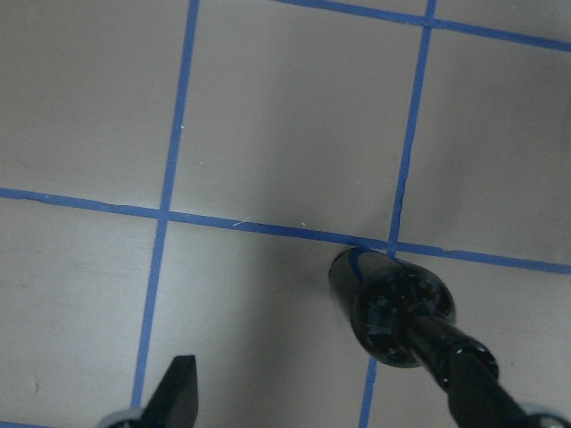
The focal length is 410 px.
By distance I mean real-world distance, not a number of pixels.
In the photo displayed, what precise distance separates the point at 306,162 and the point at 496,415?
339 mm

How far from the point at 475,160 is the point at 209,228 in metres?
0.291

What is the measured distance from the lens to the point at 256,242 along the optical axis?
431 mm

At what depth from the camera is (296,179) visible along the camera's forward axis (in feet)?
1.415

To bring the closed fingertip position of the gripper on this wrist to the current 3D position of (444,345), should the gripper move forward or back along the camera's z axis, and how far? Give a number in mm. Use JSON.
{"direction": "forward", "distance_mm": 50}

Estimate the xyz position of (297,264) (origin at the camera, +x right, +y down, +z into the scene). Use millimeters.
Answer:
(9, 54, 434)

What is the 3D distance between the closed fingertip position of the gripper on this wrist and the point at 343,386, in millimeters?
310

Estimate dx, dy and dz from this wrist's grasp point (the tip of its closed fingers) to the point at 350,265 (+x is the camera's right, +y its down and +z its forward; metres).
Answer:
(0.043, -0.012, 0.211)

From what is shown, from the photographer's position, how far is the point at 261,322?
0.433 m

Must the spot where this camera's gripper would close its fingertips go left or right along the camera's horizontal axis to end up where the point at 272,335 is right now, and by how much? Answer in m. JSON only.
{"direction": "left", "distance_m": 0.030}

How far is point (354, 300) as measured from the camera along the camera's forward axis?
0.301 m

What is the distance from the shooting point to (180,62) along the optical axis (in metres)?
0.423

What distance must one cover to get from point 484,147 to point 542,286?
6.48 inches

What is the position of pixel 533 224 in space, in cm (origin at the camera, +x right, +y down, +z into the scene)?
(26.4, 1.2, 44.5)

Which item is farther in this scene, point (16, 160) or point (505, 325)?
point (505, 325)

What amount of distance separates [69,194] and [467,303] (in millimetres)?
434

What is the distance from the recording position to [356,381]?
440 millimetres

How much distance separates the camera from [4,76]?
0.415m

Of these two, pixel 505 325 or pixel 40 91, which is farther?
pixel 505 325

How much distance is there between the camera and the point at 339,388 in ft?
1.441

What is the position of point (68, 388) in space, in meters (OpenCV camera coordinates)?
(-0.229, 0.182, 0.425)

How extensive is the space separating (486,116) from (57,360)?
1.698 ft

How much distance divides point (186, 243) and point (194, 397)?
0.968ft

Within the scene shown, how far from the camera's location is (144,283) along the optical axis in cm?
42.7
